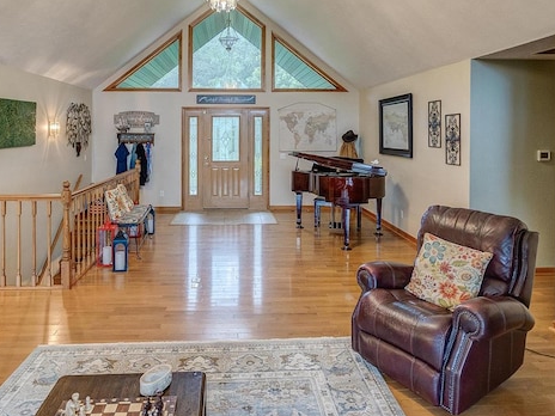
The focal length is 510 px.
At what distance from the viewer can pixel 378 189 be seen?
7024 millimetres

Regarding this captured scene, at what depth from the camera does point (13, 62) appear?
6224mm

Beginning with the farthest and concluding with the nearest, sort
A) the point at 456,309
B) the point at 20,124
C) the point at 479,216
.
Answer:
the point at 20,124, the point at 479,216, the point at 456,309

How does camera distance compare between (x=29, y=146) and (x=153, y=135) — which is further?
(x=153, y=135)

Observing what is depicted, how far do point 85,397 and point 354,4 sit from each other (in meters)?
5.15

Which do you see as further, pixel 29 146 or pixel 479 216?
pixel 29 146

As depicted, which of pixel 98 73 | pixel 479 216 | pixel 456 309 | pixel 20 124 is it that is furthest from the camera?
pixel 98 73

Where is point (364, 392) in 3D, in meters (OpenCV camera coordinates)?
(0.50, 1.06, 2.95)

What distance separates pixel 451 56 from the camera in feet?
18.6

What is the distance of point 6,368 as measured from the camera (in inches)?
131

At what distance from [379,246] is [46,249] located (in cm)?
471

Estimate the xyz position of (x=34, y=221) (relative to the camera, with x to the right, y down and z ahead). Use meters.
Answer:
(-2.32, 0.13, 5.02)

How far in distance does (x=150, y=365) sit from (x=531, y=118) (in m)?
4.55

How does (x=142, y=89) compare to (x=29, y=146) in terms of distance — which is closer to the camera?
(x=29, y=146)

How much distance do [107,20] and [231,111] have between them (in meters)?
3.98

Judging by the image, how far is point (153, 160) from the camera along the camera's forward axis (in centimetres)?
1033

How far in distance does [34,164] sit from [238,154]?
4224 millimetres

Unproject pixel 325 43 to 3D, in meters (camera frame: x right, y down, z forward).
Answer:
(0.80, -2.70, 8.35)

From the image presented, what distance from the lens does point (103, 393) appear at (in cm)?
219

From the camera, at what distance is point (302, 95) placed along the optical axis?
10300mm

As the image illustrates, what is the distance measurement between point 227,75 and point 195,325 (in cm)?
715

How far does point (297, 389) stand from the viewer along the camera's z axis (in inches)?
118

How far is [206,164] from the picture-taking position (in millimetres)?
10452
